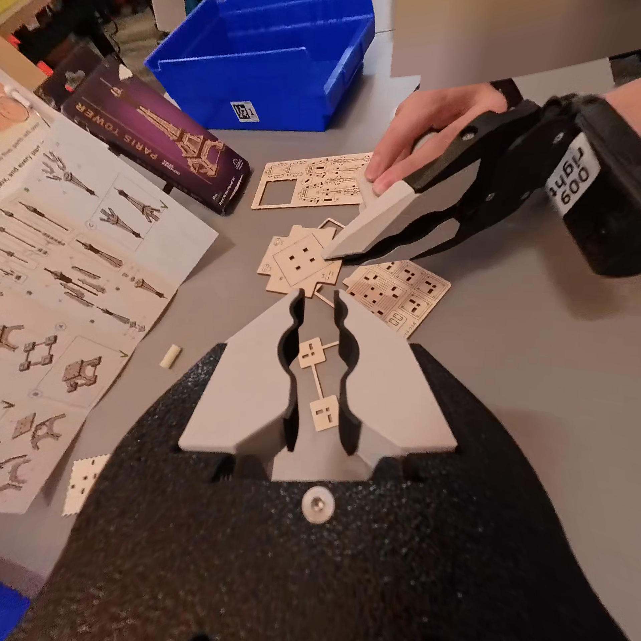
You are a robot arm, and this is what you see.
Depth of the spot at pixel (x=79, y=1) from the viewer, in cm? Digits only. 136.2
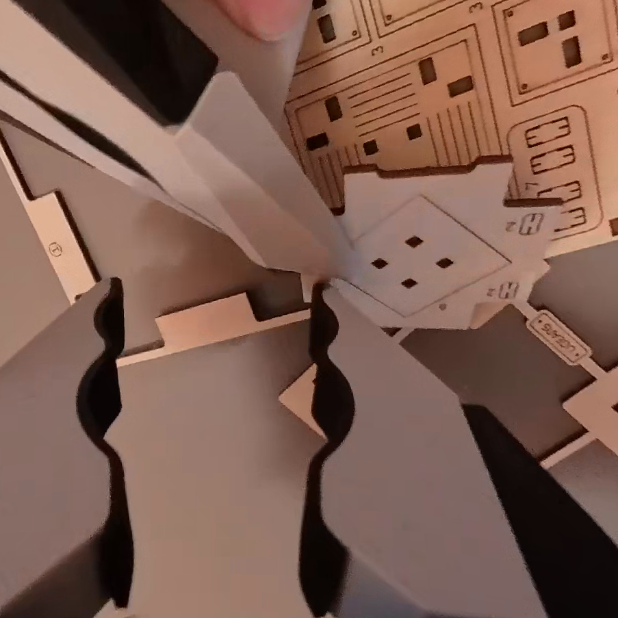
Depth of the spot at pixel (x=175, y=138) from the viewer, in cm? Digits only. 9.2
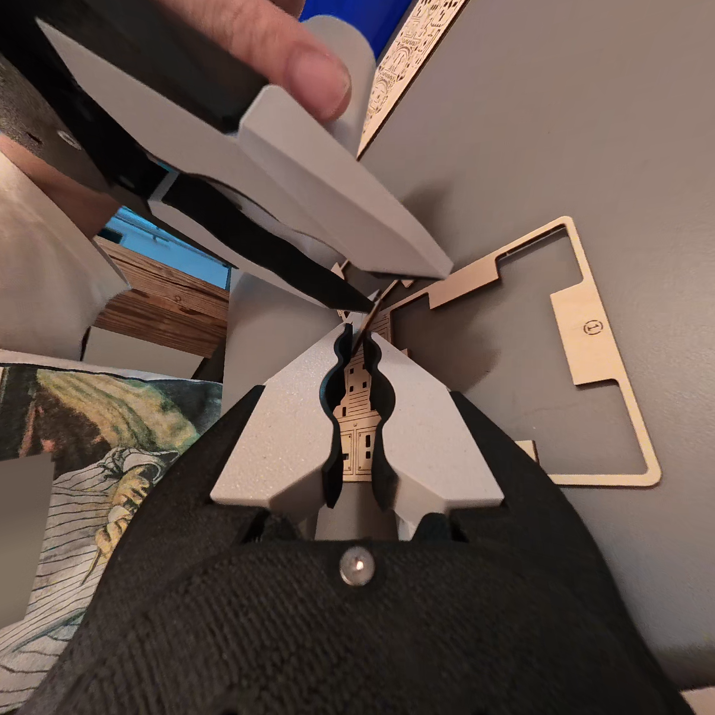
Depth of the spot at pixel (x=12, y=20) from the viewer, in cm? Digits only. 6.0
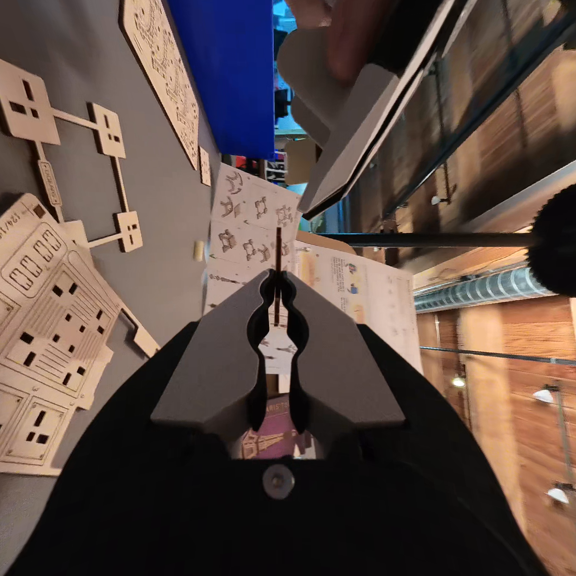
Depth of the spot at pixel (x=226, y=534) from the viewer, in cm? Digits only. 4.2
